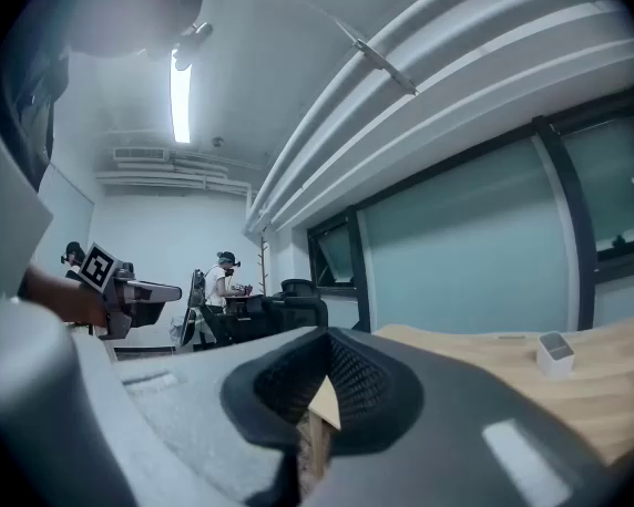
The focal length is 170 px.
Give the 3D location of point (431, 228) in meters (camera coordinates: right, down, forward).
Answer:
(0.882, -0.186, 1.111)

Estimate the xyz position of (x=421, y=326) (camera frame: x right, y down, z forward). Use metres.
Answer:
(0.858, 0.616, 1.184)

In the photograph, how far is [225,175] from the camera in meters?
2.600

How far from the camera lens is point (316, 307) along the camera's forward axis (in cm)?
87.2

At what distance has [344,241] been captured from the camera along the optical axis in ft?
6.819

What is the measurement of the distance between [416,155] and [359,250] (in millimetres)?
1030

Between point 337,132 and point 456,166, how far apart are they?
889 millimetres

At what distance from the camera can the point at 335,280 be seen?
8.440ft

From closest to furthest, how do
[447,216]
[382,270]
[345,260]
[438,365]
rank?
1. [438,365]
2. [447,216]
3. [382,270]
4. [345,260]

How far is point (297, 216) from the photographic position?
2.254 m

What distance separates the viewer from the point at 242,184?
2770mm

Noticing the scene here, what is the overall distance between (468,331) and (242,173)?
12.501 feet

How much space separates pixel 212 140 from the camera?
1.840 meters

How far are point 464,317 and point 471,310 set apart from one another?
0.070 metres

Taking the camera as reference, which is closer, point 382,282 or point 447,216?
point 447,216

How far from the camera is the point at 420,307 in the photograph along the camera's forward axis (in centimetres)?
119.9

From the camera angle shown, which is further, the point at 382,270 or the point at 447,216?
the point at 382,270

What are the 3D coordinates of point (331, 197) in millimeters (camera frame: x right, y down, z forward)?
(145, -555, 1590)

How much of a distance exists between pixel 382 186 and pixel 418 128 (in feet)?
1.901

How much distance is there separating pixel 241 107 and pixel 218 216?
186.2 centimetres

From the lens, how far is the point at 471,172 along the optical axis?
80.7cm

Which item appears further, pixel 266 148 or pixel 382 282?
pixel 266 148

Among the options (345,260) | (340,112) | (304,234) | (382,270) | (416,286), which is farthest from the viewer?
(304,234)
